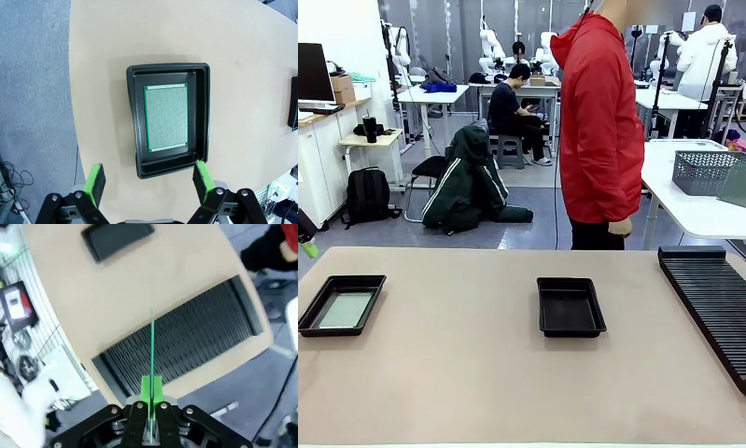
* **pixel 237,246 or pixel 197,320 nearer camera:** pixel 197,320
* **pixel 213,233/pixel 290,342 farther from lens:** pixel 290,342
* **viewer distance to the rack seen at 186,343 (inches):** 17.8
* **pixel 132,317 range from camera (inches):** 18.8
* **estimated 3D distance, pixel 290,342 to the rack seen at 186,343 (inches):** 62.3
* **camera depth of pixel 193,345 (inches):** 17.8
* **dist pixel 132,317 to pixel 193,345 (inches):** 7.6
